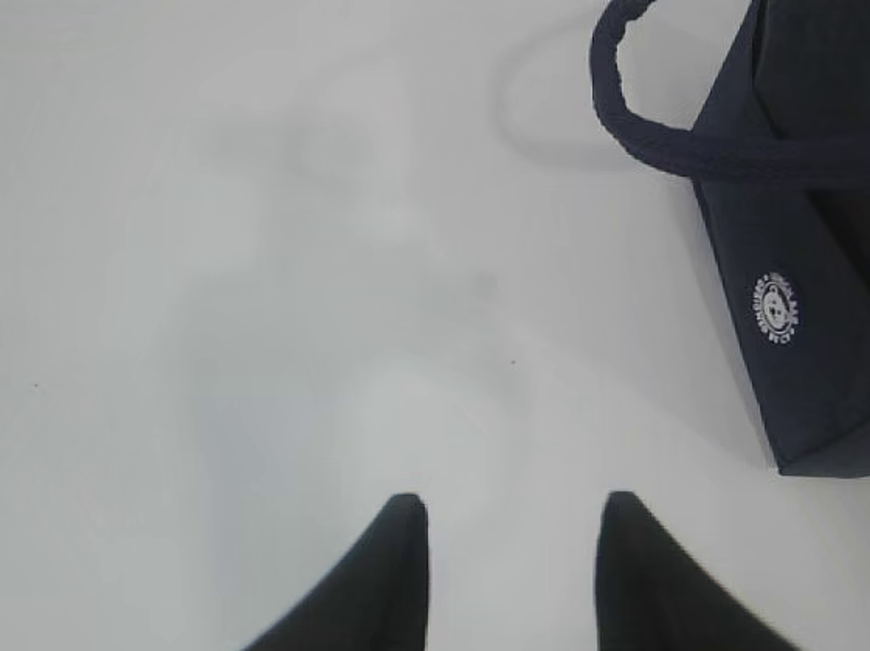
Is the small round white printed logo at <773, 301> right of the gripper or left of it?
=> right
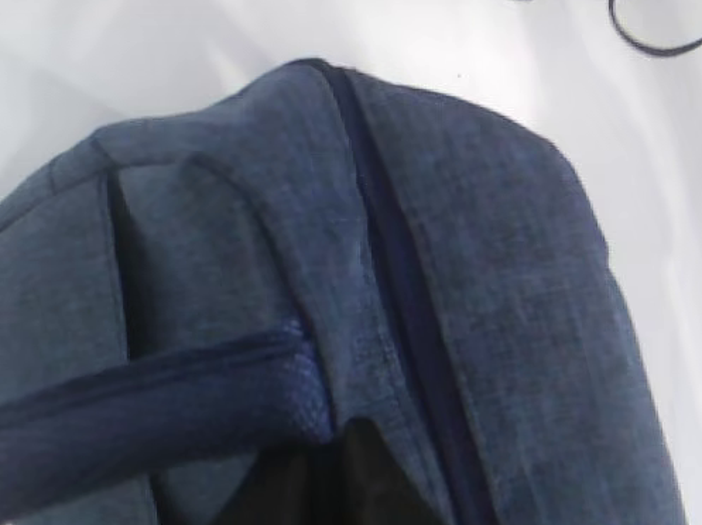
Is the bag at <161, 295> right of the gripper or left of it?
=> left
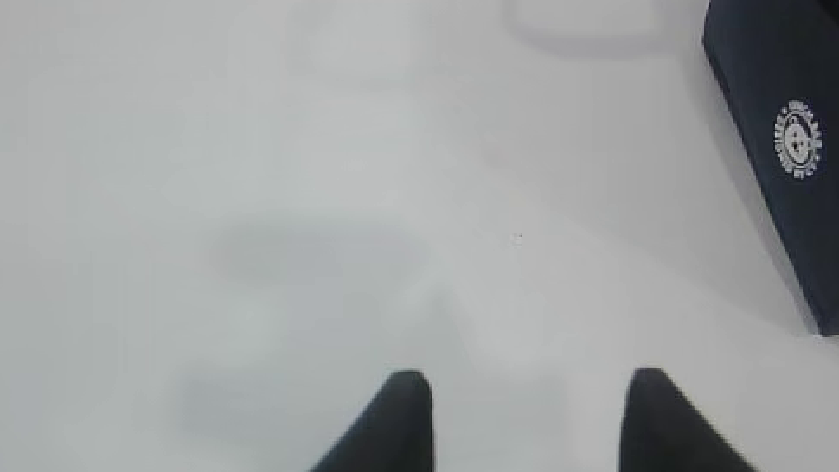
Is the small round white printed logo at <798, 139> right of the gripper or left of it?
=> right
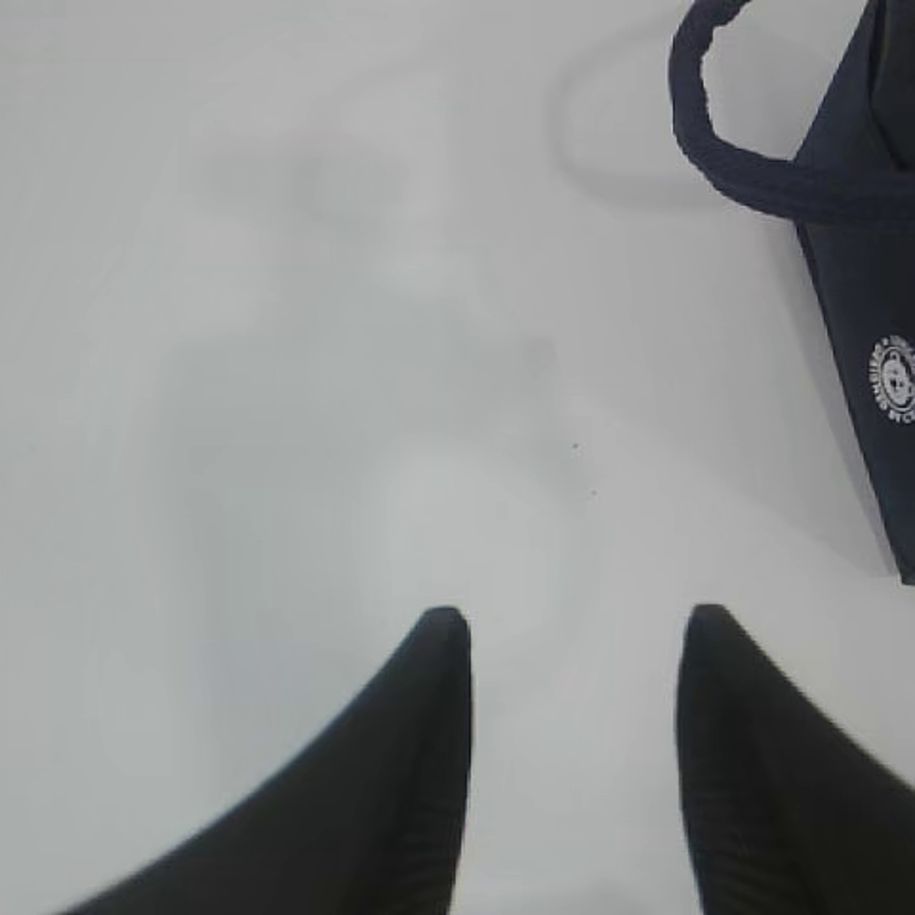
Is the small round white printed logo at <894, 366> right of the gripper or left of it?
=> right
